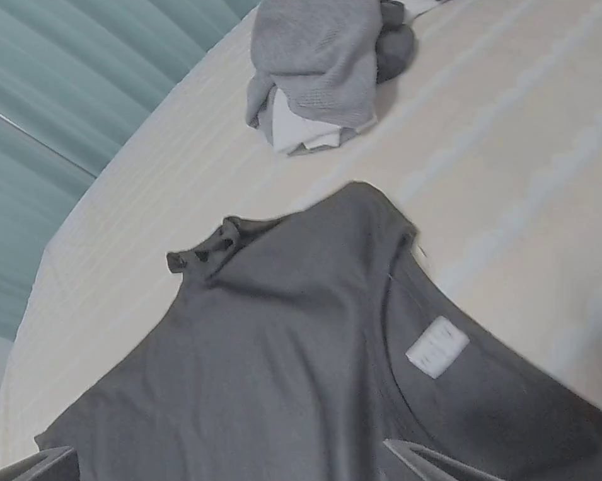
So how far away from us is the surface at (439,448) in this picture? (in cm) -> 15.2 cm.
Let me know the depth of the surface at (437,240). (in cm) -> I'd estimate 22.4 cm.
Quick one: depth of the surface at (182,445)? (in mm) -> 232 mm.
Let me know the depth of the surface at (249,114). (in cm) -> Depth: 44.4 cm.
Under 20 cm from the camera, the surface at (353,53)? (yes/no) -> no
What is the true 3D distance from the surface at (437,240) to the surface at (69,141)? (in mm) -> It's about 1612 mm.
